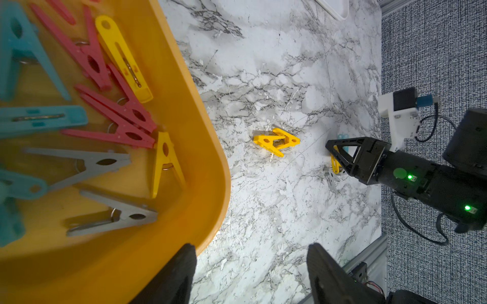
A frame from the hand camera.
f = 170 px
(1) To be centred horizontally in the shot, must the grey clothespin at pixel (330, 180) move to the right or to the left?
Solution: left
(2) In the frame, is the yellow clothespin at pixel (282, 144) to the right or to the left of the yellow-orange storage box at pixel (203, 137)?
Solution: right
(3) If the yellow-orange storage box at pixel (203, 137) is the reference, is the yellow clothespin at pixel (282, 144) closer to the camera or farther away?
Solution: farther
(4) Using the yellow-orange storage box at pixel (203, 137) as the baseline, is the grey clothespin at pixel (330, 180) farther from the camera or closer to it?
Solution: farther
